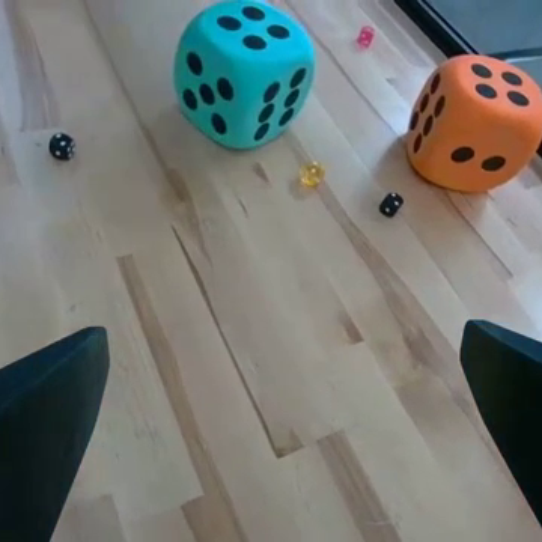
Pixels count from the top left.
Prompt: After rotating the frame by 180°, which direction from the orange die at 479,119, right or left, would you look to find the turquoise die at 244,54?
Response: right

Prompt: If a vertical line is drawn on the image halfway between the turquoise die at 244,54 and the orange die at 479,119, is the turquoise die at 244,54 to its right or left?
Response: left

